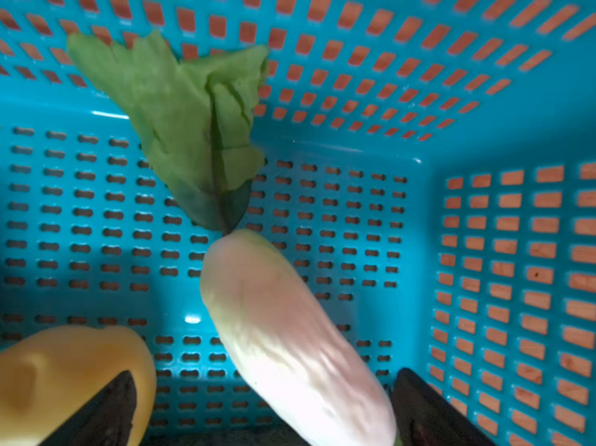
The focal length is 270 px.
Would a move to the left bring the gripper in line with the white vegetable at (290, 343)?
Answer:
No
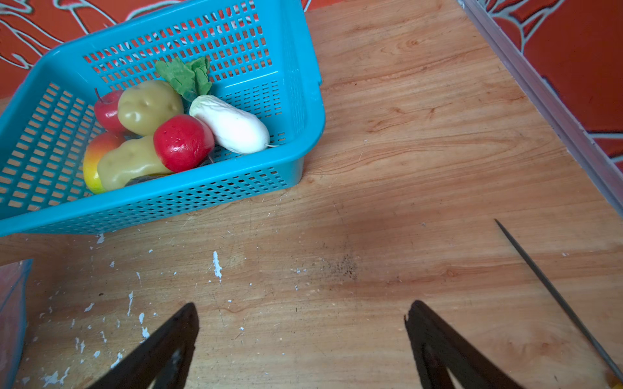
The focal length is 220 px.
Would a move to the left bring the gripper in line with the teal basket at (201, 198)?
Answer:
Yes
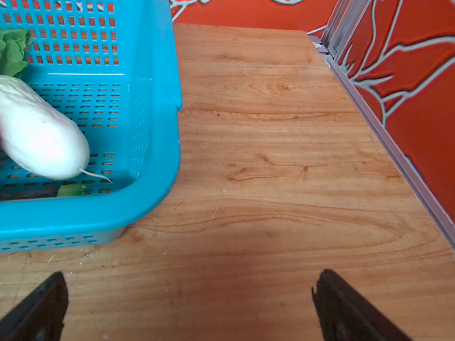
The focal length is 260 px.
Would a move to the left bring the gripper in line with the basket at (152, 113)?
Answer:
Yes
